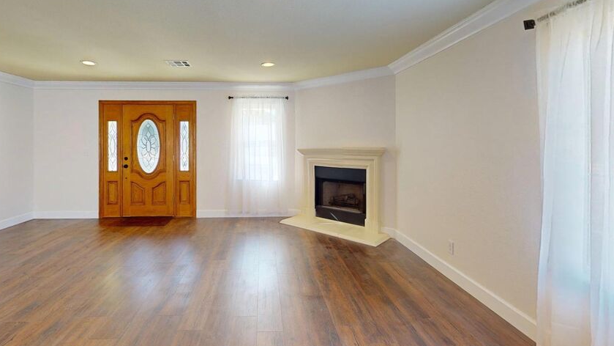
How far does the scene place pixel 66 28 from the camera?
231 centimetres

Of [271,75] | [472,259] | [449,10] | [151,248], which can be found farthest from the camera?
[271,75]

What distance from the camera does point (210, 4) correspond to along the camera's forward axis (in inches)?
79.0

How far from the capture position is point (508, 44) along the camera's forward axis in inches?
92.1

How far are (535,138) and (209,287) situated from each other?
2.80 meters

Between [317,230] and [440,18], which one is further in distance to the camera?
[317,230]

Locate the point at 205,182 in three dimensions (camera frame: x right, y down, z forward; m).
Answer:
(-1.90, 0.15, 5.22)

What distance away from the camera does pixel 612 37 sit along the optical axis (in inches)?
64.0

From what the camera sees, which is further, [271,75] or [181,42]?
[271,75]

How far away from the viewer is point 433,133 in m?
3.40

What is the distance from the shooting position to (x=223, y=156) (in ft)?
17.2

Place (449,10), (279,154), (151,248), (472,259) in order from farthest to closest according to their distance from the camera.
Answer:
(279,154) → (151,248) → (472,259) → (449,10)

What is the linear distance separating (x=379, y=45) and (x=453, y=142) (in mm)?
1271

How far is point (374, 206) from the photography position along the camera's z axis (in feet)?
14.8

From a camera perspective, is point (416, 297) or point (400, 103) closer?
point (416, 297)

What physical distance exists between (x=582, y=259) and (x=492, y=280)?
82cm

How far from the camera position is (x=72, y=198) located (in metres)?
4.80

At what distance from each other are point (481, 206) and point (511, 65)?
114 centimetres

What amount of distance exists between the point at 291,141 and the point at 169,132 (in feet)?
7.26

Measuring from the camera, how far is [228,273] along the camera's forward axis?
121 inches

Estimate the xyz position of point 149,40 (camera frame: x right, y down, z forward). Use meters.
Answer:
(-1.63, -1.35, 2.72)

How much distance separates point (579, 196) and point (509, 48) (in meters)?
1.13

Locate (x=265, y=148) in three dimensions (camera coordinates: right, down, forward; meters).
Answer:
(-0.81, -0.47, 5.24)
